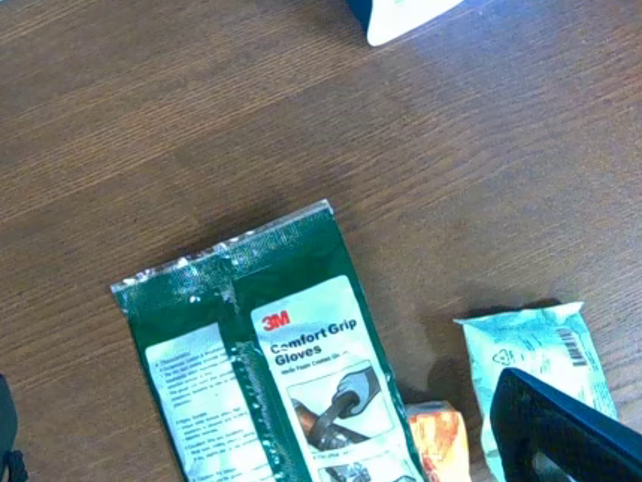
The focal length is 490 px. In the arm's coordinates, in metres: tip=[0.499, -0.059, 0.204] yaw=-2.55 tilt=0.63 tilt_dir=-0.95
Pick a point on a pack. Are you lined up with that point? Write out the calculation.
Pack: at (270, 376)
Going straight down, the gripper lands at: (260, 342)
Error right in the picture ~ 0.007 m
Error up in the picture ~ -0.019 m
Picture right, in the arm's axes = (cos(yaw), sin(yaw)) = (cos(-2.55), sin(-2.55)) = (-0.830, -0.558)
Picture up, in the arm's axes = (-sin(yaw), cos(yaw)) = (0.558, -0.830)
Move = error right * picture right + error up * picture up = 0.007 * (-0.830, -0.558) + (-0.019) * (0.558, -0.830) = (-0.016, 0.012) m
New position = tip + move = (0.499, -0.059) + (-0.016, 0.012) = (0.483, -0.047) m
Distance to move = sqrt((-0.016)**2 + 0.012**2) = 0.02000 m
Lined up (within 0.02 m)? 0.02000 >= 0.02, so no
